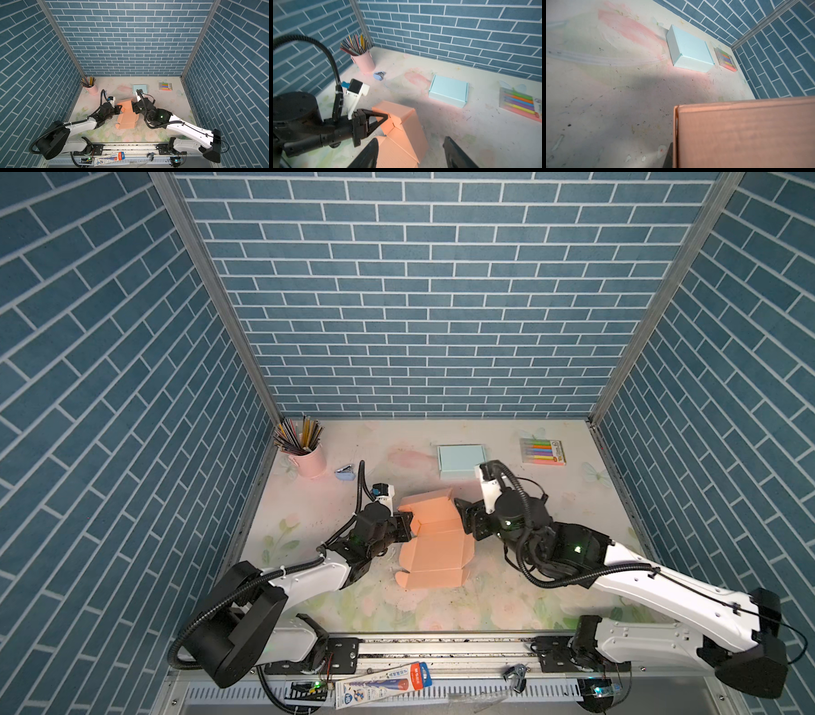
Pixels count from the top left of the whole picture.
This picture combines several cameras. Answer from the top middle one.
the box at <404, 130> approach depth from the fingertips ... 6 centimeters
